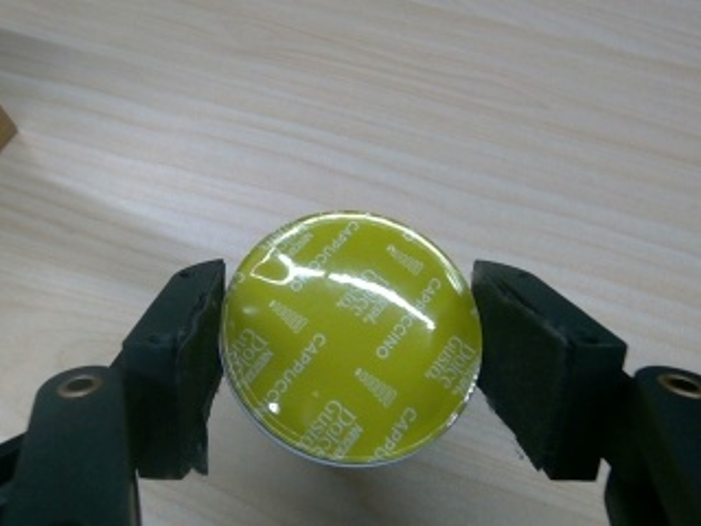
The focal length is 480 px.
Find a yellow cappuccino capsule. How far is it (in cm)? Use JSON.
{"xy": [349, 336], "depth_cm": 8.3}
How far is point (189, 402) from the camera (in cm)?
7.3
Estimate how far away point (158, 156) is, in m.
0.196
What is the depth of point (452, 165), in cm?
19.3
